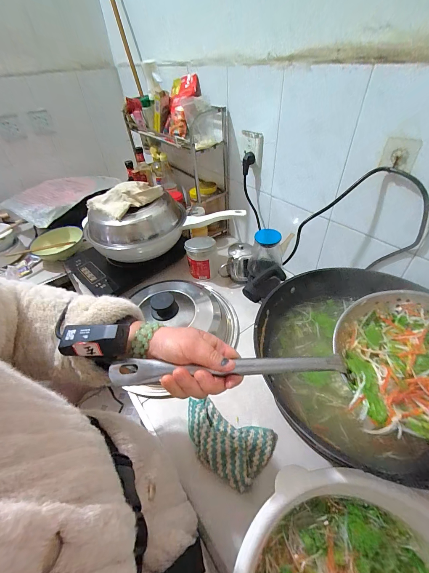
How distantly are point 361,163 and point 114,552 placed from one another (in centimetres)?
67.4

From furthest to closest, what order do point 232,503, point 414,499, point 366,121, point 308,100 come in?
point 308,100 → point 366,121 → point 232,503 → point 414,499

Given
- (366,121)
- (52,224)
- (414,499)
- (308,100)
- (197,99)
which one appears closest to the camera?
(414,499)

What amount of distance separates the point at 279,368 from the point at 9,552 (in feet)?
0.838

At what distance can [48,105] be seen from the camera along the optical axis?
3.593 feet

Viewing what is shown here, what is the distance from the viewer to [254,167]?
762mm

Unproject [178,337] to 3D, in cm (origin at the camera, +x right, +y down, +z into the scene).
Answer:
(-4.2, 5.9, 28.8)

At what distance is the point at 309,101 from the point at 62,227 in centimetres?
97.6

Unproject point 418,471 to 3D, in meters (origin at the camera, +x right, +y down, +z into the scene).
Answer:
(0.284, 0.258, 0.349)

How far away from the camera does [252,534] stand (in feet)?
1.024

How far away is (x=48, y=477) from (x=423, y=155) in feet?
2.112

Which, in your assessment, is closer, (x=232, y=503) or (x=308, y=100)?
(x=232, y=503)

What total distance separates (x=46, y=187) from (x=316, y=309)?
4.102 feet

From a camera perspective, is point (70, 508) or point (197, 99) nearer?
point (70, 508)

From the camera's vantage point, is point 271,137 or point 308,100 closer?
point 308,100

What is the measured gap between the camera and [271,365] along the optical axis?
0.300 meters

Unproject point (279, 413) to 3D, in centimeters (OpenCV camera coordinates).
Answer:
(13.8, 26.9, 53.0)

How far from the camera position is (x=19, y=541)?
0.397ft

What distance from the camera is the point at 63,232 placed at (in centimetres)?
103.0

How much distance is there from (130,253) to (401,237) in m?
0.683

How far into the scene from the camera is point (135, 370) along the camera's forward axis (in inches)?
10.98

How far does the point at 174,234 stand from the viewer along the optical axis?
794 millimetres

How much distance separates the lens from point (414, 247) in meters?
0.509
